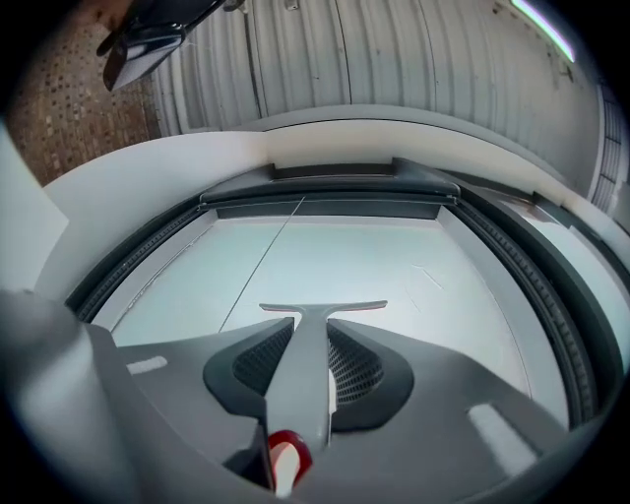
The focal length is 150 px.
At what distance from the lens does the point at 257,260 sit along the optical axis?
30.8 centimetres

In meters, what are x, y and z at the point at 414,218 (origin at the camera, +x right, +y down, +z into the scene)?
(0.287, -0.083, 0.368)

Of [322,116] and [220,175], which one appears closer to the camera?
[220,175]

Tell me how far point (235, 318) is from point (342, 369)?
0.184 metres

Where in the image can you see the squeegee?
(323, 308)

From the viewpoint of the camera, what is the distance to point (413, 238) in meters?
0.320

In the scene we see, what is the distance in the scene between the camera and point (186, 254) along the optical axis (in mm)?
354

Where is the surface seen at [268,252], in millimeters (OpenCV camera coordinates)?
(-101, 11, 327)

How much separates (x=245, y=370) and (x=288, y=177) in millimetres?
1215

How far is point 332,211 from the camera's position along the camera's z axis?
40.7 centimetres

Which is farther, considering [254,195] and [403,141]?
[403,141]

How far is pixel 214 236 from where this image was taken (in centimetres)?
42.0

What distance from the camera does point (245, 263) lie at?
11.96 inches

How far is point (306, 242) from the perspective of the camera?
0.346 meters

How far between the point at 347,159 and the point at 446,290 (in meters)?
1.065

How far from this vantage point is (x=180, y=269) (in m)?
0.303

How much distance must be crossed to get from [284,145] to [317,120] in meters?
0.325

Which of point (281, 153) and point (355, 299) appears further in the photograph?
point (281, 153)
